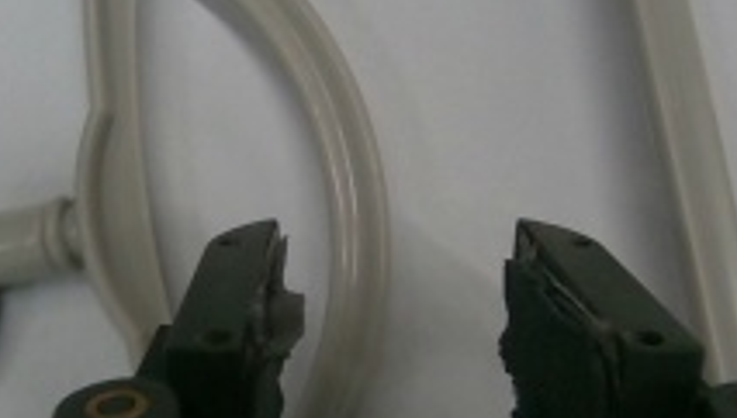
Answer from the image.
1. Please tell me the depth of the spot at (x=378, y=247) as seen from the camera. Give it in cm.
approximately 13.1 cm
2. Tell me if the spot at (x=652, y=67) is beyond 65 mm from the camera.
yes
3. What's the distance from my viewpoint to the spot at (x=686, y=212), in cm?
approximately 13.3 cm
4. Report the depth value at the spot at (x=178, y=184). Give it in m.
approximately 0.136 m
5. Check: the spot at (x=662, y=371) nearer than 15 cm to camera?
yes
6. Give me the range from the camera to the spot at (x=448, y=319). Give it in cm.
approximately 13.3 cm
